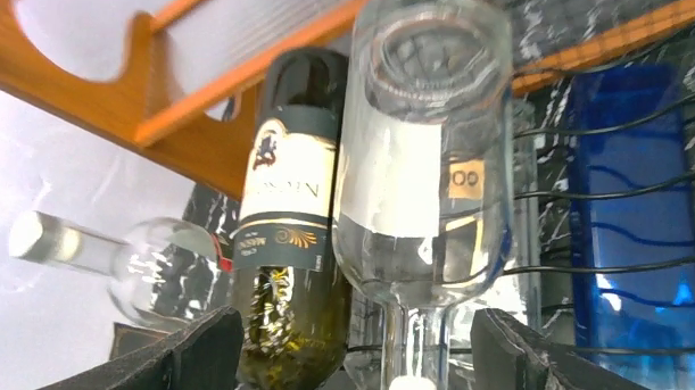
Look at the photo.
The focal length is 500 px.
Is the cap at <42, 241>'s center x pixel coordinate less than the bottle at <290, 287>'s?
Yes.
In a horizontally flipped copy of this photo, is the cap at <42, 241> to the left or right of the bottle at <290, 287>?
Right.
